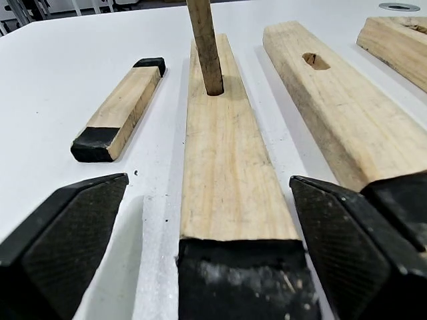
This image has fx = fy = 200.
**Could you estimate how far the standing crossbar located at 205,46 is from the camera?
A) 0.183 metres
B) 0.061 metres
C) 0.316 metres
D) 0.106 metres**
D)

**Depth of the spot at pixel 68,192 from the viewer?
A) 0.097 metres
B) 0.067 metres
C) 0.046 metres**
B)

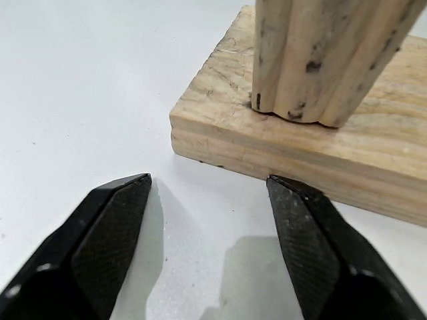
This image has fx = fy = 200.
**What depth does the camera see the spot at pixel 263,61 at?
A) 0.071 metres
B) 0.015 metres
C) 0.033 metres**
A)

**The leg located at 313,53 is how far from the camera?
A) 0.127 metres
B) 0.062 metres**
B)

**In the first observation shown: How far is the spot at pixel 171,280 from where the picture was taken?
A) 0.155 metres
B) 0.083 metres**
B)

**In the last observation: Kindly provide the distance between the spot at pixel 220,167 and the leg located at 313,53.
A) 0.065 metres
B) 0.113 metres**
A)

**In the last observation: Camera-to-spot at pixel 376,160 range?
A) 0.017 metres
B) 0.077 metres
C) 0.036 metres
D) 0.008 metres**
B)

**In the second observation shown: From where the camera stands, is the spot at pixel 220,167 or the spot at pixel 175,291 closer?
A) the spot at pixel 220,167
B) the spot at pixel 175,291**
B)

